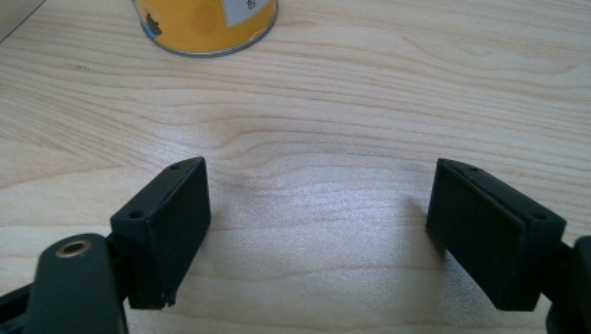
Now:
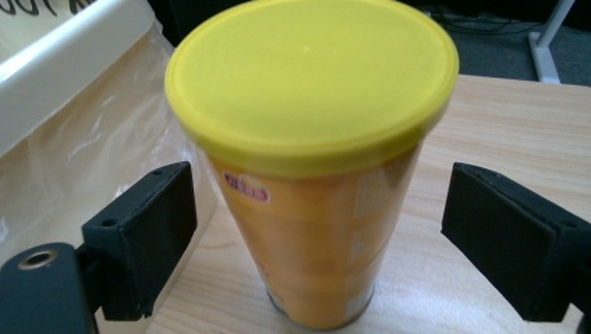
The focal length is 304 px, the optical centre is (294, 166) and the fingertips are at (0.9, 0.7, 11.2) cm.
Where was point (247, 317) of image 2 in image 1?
[115, 51]
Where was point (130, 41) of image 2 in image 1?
out of view
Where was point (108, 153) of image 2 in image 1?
out of view
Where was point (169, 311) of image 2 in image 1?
[8, 50]
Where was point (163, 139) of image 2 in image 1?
out of view
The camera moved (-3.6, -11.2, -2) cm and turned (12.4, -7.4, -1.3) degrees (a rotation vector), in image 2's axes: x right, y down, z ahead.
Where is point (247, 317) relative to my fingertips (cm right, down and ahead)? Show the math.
In image 1: (115, 51)
Lens distortion: small
Corrected for the turn = (115, 51) rotated by (-12.4, 7.4, 1.3) degrees = (174, 123)
Shift in y = 123 − 317 = -194 px
Pixels from centre = 123 − 166 = -43 px
Depth = (focal length × move down − pixels from centre × move ahead) ÷ shift = (304 × (-11.2) − (-43) × (-2)) ÷ (-194) = (-3404.8 − 86) ÷ (-194) = -3490.8 ÷ (-194) = 18.0 cm
Right of the camera = (x − centre x) × depth ÷ focal length = (247 − 294) × 18.0 ÷ 304 = -2.8 cm
Down from the camera = (y − centre y) × depth ÷ focal length = (317 − 166) × 18.0 ÷ 304 = 8.9 cm
From the fingertips = (right, down, depth) − fingertips = (-2.8, 8.9, 18.0) − (0.9, 0.7, 11.2) = (-3.7, 8.2, 6.8) cm
Would closing now pinch that exact spot? no
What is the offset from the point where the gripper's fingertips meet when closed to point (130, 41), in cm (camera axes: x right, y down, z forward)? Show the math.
In image 1: out of view, so can't triangulate
Depth ≈ 11.8 cm
Right of the camera = (x − centre x) × depth ÷ focal length = (130 − 294) × 11.8 ÷ 304 = -6.4 cm
Down from the camera = (y − centre y) × depth ÷ focal length = (41 − 166) × 11.8 ÷ 304 = -4.9 cm
From the fingertips = (right, down, depth) − fingertips = (-6.4, -4.9, 11.8) − (0.9, 0.7, 11.2) = (-7.3, -5.6, 0.6) cm
Would closing now pinch that exact spot? no
